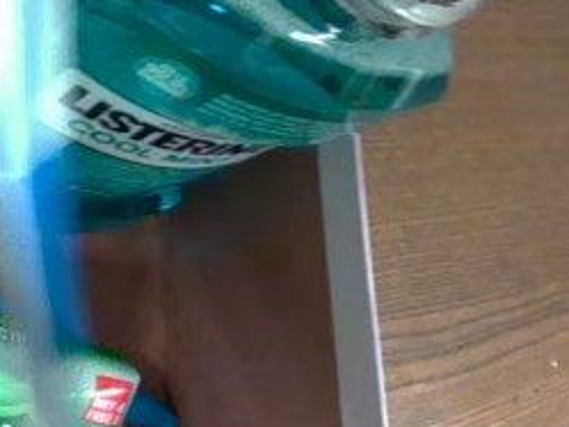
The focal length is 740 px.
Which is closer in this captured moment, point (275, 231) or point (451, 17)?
point (451, 17)

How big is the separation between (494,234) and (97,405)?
0.25 meters

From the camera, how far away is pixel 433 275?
1.135 feet

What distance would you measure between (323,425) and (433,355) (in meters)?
0.16

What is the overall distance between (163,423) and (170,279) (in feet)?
0.15

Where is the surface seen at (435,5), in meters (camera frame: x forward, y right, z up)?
(0.111, 0.020, 0.029)

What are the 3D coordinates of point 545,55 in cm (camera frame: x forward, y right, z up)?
(44.8, 14.1, 8.7)

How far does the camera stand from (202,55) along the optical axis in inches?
4.76

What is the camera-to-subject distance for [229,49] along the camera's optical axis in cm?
12.0

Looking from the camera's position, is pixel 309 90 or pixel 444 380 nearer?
pixel 309 90

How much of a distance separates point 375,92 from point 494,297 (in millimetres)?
255

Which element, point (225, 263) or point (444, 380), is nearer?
point (225, 263)

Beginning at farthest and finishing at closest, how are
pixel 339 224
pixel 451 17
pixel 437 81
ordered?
pixel 339 224 > pixel 437 81 > pixel 451 17

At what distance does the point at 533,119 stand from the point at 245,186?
0.26 m

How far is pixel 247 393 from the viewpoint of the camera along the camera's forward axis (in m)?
0.21

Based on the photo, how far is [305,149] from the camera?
197 mm

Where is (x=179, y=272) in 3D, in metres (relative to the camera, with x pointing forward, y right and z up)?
(0.242, -0.035, -0.020)

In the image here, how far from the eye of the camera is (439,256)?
1.152ft

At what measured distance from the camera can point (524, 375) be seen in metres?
0.37

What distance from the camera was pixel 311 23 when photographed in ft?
0.39

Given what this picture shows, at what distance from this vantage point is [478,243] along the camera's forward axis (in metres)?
0.37

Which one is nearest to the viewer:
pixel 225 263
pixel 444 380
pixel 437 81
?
pixel 437 81

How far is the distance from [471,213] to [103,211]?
8.51 inches
